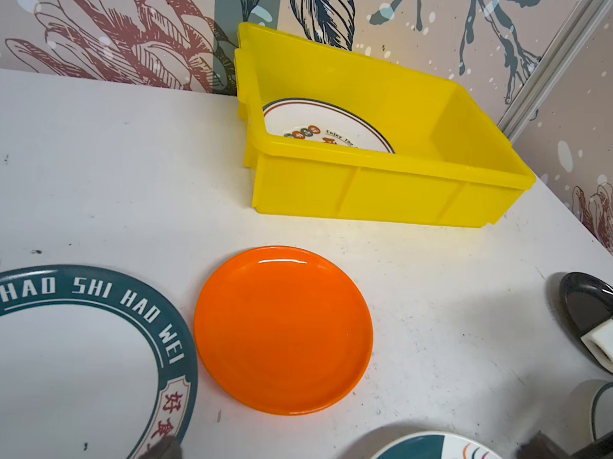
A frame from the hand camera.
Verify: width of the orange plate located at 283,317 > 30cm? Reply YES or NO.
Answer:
NO
